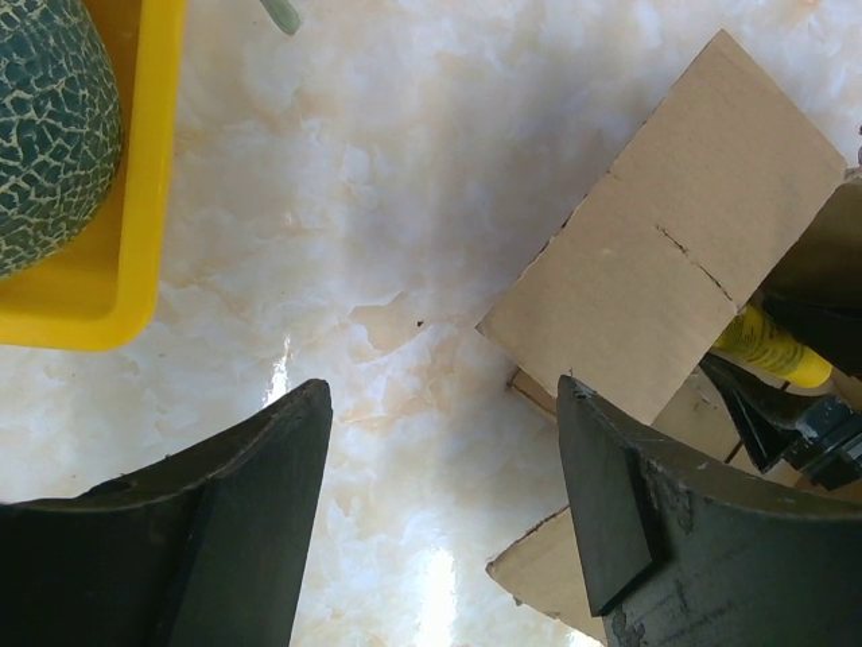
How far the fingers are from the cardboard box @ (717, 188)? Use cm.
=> Roughly 14.1 centimeters
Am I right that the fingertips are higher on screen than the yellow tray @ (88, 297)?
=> No
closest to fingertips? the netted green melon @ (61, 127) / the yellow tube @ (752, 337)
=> The netted green melon
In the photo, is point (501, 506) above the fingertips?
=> No
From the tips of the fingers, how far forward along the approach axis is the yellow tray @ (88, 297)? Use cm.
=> Roughly 4.8 centimeters
